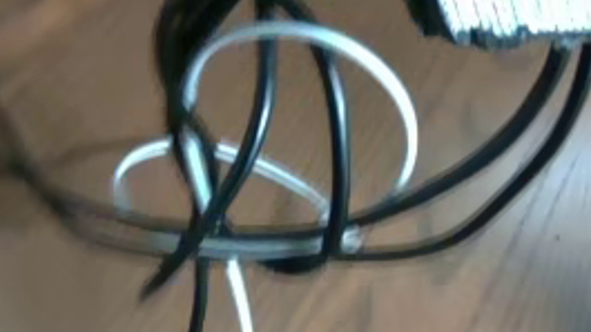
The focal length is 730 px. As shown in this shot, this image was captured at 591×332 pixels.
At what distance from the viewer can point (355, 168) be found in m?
0.385

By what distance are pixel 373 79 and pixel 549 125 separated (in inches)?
6.17

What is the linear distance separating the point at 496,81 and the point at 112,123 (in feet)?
0.890

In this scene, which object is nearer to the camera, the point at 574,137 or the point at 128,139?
the point at 128,139

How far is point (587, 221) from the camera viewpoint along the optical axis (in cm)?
48.5

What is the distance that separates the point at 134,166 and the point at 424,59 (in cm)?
21.1

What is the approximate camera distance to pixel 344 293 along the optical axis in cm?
35.2

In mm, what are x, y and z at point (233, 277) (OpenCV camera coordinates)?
(-28, 50, 321)

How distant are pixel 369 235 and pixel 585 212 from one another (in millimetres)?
196

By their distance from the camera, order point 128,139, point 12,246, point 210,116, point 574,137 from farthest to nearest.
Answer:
point 574,137 → point 210,116 → point 128,139 → point 12,246

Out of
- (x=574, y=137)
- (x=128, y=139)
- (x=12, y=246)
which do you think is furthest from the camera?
(x=574, y=137)

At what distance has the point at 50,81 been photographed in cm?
30.9

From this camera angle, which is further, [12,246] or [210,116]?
[210,116]

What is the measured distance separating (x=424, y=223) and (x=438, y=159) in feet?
0.147

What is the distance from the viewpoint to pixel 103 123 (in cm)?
31.5

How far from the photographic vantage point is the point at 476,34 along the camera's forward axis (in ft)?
0.461

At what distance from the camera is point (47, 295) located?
0.902 feet

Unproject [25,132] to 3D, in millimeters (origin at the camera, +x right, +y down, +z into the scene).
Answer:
(-108, -13, 294)

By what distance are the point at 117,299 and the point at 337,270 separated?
0.113 meters

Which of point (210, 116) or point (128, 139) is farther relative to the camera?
point (210, 116)

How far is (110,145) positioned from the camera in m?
0.313

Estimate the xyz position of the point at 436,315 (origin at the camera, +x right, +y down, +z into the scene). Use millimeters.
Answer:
(75, 80, 379)

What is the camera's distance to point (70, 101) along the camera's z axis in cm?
31.1
